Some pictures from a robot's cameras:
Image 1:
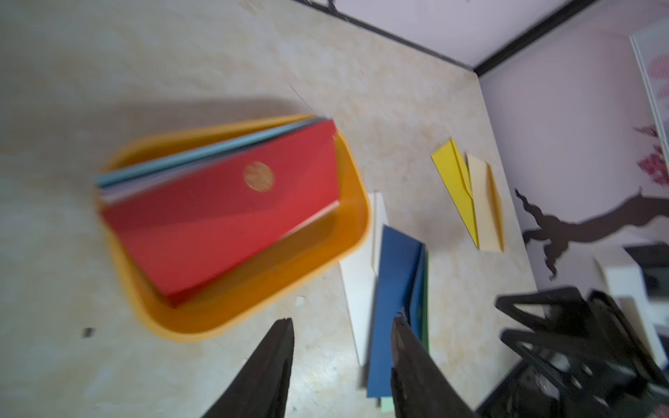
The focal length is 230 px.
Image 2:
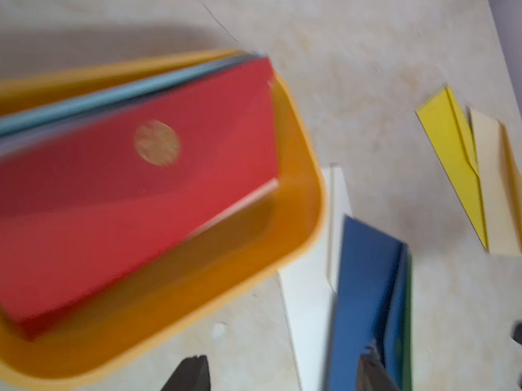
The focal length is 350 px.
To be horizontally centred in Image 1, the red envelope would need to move right.
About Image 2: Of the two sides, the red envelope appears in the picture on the left.
